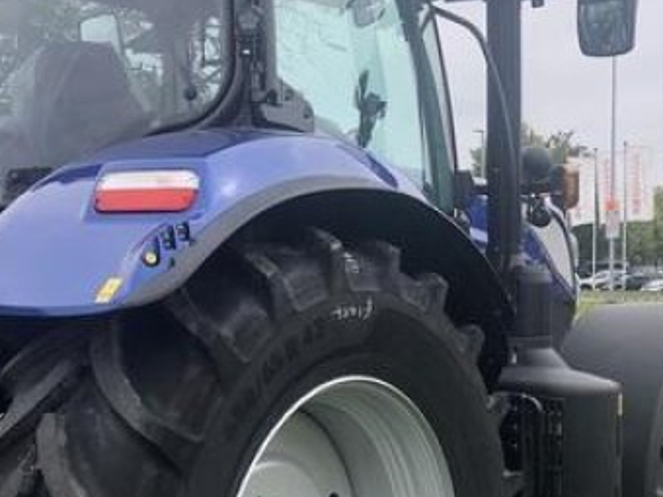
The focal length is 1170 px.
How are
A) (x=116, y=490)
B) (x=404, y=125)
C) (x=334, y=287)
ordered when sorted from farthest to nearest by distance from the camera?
(x=404, y=125)
(x=334, y=287)
(x=116, y=490)

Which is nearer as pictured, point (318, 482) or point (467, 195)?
point (318, 482)

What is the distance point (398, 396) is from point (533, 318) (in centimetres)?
119

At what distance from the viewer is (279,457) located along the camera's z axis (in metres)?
2.79

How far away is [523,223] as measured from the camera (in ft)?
14.0

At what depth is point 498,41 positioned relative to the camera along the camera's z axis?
3.94m

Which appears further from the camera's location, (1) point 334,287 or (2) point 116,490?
(1) point 334,287

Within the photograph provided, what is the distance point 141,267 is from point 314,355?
1.60 ft

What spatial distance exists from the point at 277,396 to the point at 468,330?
2.70 ft

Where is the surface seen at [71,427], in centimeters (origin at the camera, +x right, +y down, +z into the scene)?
(-48, 33, 213)

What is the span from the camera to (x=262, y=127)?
2.85 meters

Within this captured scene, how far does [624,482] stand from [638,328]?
2.08ft

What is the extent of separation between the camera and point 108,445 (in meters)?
2.11

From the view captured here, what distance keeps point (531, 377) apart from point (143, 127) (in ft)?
4.85

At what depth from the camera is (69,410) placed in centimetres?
215

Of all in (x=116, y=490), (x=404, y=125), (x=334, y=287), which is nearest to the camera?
(x=116, y=490)

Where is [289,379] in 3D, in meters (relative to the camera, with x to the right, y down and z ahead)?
(-0.09, 0.27, 2.39)

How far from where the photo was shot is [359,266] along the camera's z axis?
2.62 metres

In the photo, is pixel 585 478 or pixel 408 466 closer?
pixel 408 466

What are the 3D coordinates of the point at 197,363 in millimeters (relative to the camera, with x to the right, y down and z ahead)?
(-255, 220, 2227)

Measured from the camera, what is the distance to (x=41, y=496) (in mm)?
2084

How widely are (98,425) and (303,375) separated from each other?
1.61 ft

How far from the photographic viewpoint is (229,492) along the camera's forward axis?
7.31 feet
